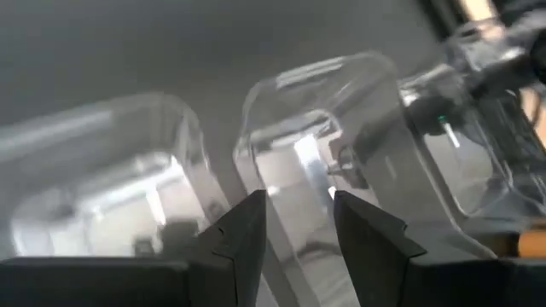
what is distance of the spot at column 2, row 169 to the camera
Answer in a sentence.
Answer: Along the camera's viewing axis, the spot at column 2, row 169 is 248 mm out.
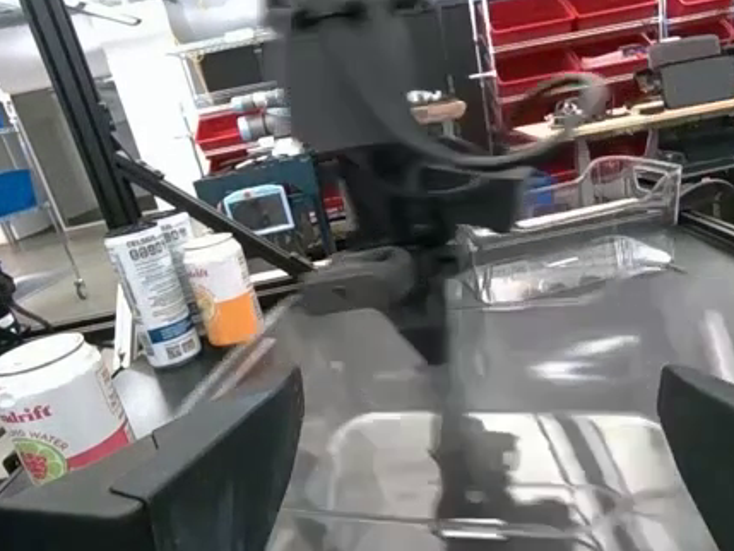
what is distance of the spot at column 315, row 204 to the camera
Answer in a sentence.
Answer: Along the camera's viewing axis, the spot at column 315, row 204 is 2477 mm out.
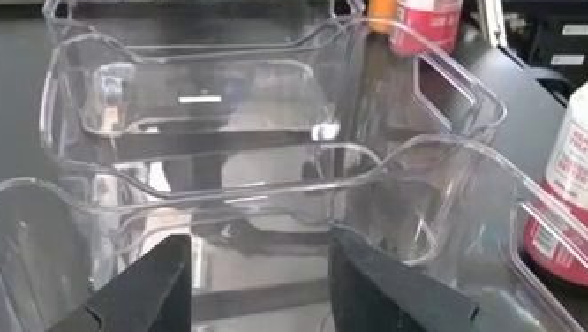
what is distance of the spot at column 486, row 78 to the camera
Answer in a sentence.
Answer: Along the camera's viewing axis, the spot at column 486, row 78 is 627 mm out.
